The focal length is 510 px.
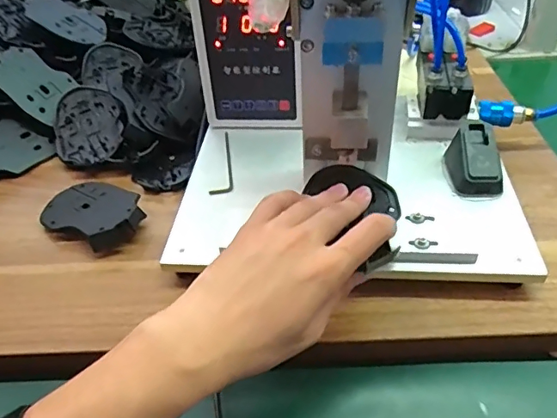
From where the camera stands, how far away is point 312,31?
355 mm

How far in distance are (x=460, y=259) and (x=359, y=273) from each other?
0.112 m

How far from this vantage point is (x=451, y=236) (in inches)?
16.24

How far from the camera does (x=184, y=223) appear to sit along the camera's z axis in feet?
1.492

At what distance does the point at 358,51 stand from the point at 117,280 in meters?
0.275

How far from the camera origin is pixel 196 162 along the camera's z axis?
52.3cm

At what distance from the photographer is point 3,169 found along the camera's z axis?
0.563 meters

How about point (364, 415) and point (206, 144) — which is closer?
point (364, 415)

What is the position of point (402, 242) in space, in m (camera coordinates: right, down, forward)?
(0.098, 0.026, 0.402)

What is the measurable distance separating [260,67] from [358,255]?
0.284 metres

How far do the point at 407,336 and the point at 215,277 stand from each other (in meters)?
0.165

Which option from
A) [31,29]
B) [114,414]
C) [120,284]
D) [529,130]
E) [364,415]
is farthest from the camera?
[31,29]

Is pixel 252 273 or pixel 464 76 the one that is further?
pixel 464 76

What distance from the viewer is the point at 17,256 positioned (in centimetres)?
47.1

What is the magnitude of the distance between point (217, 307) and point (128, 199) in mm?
234

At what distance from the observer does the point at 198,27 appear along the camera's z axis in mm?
504

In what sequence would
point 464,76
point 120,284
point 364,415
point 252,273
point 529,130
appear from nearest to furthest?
point 252,273
point 364,415
point 120,284
point 464,76
point 529,130

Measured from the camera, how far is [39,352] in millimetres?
389

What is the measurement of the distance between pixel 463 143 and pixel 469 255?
0.396 ft

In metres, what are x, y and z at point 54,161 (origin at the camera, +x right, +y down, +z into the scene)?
(-0.255, -0.054, 0.580)

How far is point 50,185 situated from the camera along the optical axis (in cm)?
54.5

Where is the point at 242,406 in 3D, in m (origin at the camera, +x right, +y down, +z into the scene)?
(-0.026, 0.145, 0.371)

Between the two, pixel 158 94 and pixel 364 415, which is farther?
pixel 158 94
